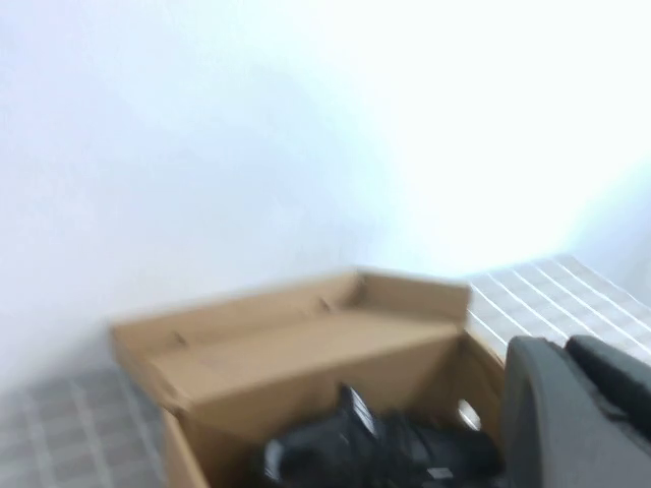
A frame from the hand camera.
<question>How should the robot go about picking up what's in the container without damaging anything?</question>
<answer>Reach in slowly from above through the open top, keeping clear of the sides and the raised lid.</answer>
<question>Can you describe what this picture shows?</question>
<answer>An open brown cardboard box with dark, shiny items inside sits on a grey surface with pale lines, in front of a bright, pale background, with part of a dark grey gripper at the lower right.</answer>
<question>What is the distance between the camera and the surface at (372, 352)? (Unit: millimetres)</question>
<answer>603 millimetres</answer>
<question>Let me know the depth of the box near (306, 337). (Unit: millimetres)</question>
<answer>693 millimetres</answer>
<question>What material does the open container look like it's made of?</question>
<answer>It looks like it's made of brown cardboard.</answer>
